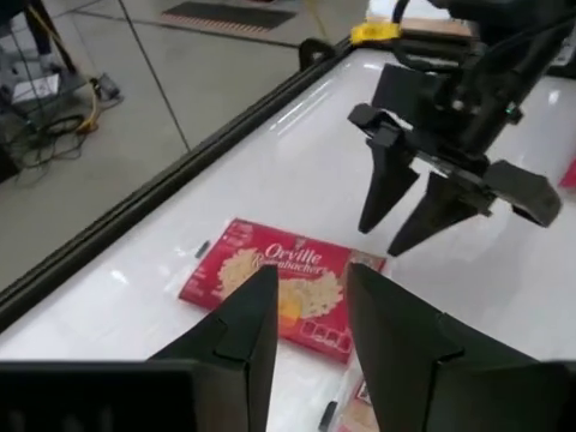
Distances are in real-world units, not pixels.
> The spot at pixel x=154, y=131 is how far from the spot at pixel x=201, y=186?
About 2.00 m
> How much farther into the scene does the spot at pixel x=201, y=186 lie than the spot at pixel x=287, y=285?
About 0.14 m
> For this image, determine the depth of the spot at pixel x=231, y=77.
About 2.70 m
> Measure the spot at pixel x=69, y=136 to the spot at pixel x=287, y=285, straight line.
About 2.53 m
